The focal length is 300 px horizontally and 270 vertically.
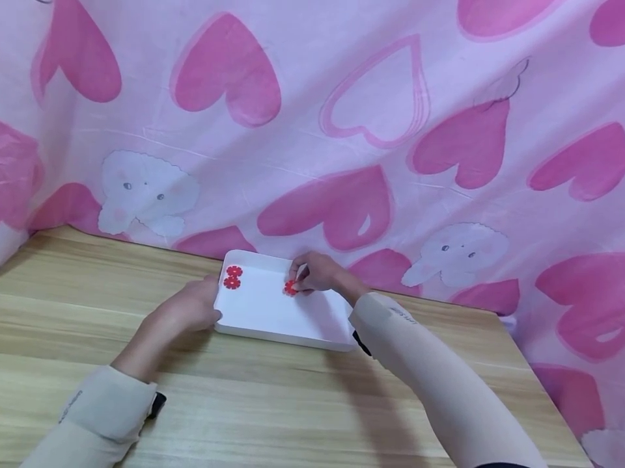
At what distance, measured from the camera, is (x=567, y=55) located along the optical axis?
0.447 meters

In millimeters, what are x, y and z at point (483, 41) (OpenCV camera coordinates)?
(214, -270, 403)

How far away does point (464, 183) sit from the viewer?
21.50 inches

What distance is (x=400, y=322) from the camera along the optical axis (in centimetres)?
39.3

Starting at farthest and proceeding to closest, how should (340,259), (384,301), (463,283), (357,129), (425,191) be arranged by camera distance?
(463,283) > (340,259) > (425,191) > (357,129) > (384,301)

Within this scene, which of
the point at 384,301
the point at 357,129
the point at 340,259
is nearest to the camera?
the point at 384,301

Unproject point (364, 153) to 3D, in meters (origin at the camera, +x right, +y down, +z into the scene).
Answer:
(0.078, -0.137, 0.473)

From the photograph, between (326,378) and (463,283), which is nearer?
(326,378)

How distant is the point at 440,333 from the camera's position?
0.637 m

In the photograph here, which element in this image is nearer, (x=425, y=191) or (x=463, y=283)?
(x=425, y=191)

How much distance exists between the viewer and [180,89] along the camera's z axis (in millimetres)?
406

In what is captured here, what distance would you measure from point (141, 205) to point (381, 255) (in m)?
0.473

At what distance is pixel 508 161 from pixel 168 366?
2.107ft

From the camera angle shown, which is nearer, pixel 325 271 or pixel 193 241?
pixel 325 271

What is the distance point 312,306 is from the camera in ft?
1.926

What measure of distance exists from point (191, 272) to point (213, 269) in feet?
0.144

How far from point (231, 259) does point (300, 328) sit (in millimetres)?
217

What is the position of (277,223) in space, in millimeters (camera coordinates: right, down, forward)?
(-66, -22, 562)

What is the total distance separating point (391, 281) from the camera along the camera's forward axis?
0.690 metres

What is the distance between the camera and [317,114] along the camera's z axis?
1.492 ft

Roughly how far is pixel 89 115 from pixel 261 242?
1.152ft

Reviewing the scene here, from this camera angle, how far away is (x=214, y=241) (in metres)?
0.574

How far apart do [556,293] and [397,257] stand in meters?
0.362
